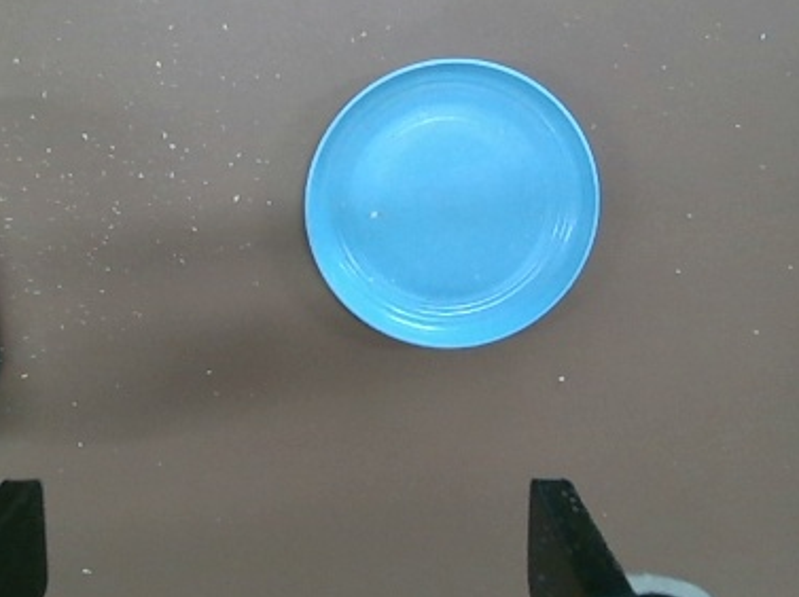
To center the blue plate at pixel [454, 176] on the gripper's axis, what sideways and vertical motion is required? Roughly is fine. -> 0.09 m to the right, 0.03 m up
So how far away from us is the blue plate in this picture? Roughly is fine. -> 0.57 m
